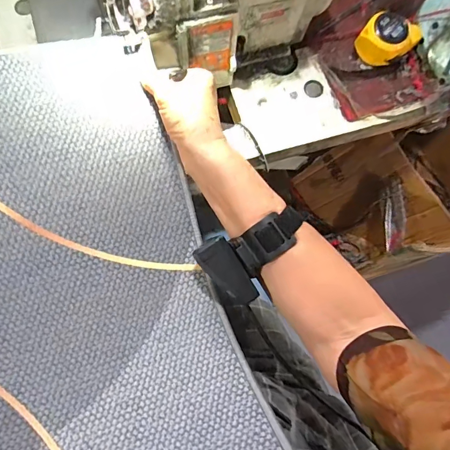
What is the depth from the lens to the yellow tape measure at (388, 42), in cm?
50.3
